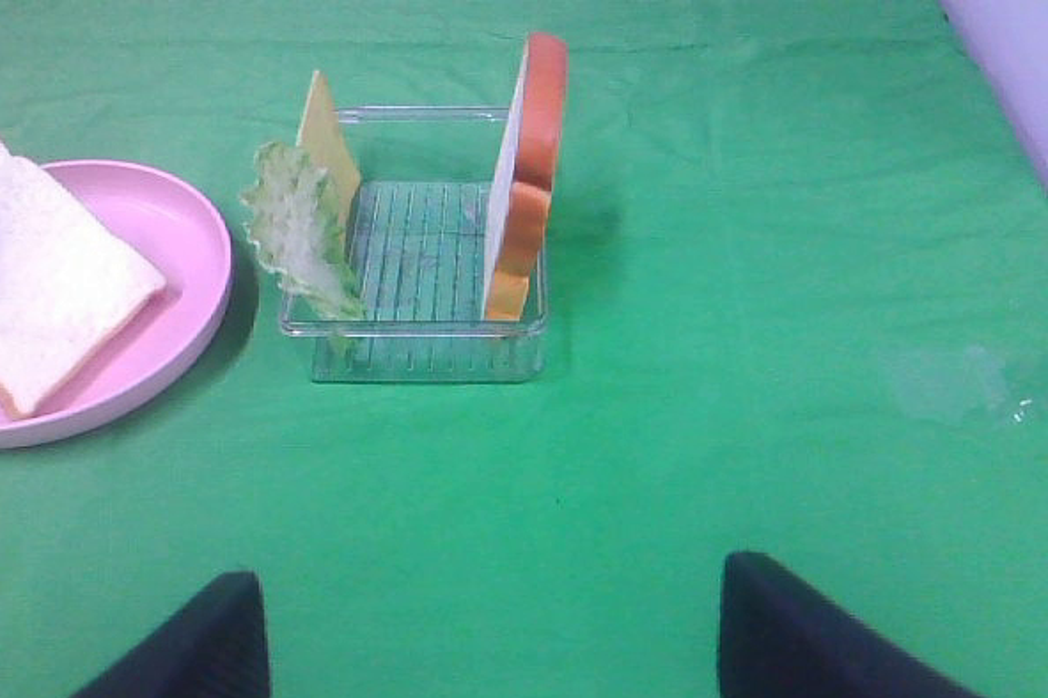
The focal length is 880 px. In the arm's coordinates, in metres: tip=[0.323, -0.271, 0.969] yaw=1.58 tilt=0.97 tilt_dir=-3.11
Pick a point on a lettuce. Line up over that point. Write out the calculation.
Lettuce: pixel (297, 234)
Where the gripper would land: below the picture
Gap right in the picture ≈ -0.089 m
Gap up in the picture ≈ 0.274 m
Picture right, in the arm's axes = (cos(yaw), sin(yaw)) = (cos(1.58), sin(1.58)) = (-0.009, 1.000)
Picture up, in the arm's axes = (-sin(yaw), cos(yaw)) = (-1.000, -0.009)
Move = gap right · picture right + gap up · picture up = -0.089 · (-0.009, 1.000) + 0.274 · (-1.000, -0.009) = (-0.273, -0.091) m
Target = tip + move = (0.323, -0.271) + (-0.273, -0.091) = (0.050, -0.362) m
Length of the move = √((-0.273)² + (-0.091)²) = 0.288 m
Lined up to begin with (within 0.02 m)? 0.288 ≥ 0.02, so no
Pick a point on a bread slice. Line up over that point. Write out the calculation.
Bread slice: pixel (25, 284)
Where the gripper would land: below the picture
Gap right in the picture ≈ -0.240 m
Gap up in the picture ≈ 0.279 m
Picture right, in the arm's axes = (cos(yaw), sin(yaw)) = (cos(1.58), sin(1.58)) = (-0.009, 1.000)
Picture up, in the arm's axes = (-sin(yaw), cos(yaw)) = (-1.000, -0.009)
Move = gap right · picture right + gap up · picture up = -0.240 · (-0.009, 1.000) + 0.279 · (-1.000, -0.009) = (-0.277, -0.243) m
Target = tip + move = (0.323, -0.271) + (-0.277, -0.243) = (0.046, -0.514) m
Length of the move = √((-0.277)² + (-0.243)²) = 0.368 m
Lined up to begin with (within 0.02 m)? 0.368 ≥ 0.02, so no
